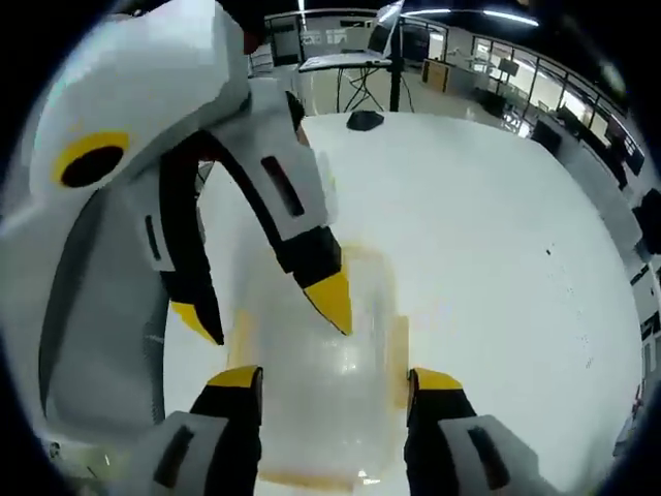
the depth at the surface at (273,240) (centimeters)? The camera is 8.9 centimeters from the surface at (273,240).
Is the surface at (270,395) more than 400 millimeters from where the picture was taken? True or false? false
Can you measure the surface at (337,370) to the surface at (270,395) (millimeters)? Straight line: 71 millimeters.
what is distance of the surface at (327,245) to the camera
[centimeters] Approximately 9.5 centimeters.
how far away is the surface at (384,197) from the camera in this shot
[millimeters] That's 298 millimeters.
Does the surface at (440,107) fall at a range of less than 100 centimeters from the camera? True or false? false
